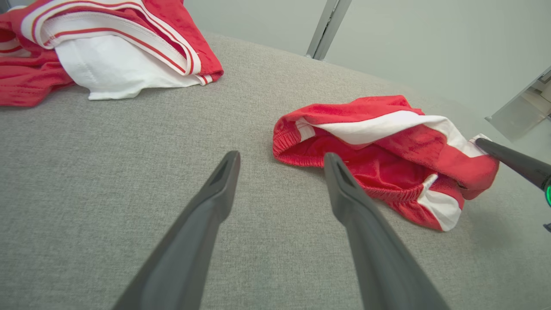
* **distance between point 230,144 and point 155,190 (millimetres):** 78
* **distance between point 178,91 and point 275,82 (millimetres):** 136
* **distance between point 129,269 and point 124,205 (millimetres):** 46
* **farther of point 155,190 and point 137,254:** point 155,190
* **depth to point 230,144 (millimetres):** 214
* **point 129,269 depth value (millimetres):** 135
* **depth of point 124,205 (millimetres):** 155
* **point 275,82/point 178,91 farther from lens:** point 275,82
